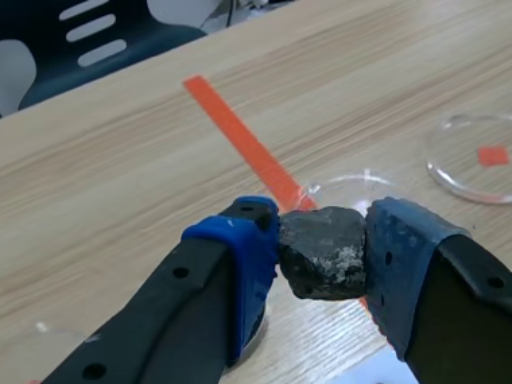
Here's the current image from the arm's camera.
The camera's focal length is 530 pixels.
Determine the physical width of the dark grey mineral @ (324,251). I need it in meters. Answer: 0.022 m
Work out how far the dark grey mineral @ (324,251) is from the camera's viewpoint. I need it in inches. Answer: 5.4 in
